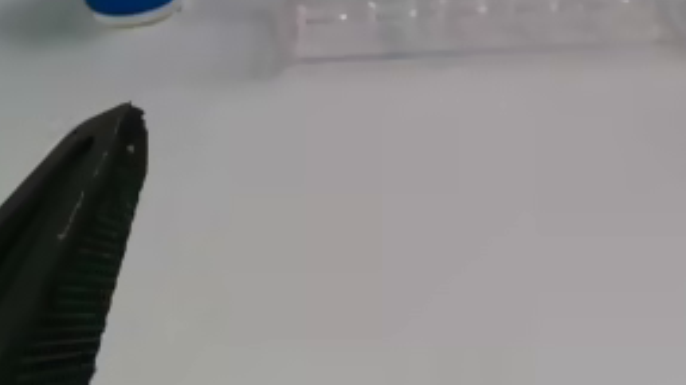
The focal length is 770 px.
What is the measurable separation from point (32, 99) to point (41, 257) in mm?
357

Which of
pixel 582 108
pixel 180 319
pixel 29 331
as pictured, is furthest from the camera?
pixel 582 108

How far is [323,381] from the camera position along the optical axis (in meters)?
0.271

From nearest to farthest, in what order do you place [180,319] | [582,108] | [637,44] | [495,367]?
[495,367] → [180,319] → [582,108] → [637,44]

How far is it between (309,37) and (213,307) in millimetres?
169

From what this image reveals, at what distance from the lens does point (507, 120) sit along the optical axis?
14.47 inches

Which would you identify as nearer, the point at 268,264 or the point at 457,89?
the point at 268,264

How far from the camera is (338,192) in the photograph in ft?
1.119

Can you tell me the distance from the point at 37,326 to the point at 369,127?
29.7cm

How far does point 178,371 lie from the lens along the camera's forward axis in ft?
0.917

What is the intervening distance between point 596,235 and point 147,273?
181mm

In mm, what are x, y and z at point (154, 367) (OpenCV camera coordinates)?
(-67, 62, 282)

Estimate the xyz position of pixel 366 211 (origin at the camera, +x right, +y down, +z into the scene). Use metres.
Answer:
(0.011, 0.008, 0.330)

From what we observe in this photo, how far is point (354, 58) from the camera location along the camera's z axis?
1.364 feet

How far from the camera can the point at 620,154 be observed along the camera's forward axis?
1.125ft

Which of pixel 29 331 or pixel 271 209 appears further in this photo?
pixel 271 209

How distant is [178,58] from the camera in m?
0.433

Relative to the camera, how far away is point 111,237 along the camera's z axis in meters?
0.105

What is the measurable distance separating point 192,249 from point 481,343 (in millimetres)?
124

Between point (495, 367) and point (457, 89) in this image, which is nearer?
point (495, 367)

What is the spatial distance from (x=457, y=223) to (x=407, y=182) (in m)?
0.033

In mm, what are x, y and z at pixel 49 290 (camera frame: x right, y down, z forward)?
(-32, 11, 86)

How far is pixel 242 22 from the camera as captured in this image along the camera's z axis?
45.8 centimetres
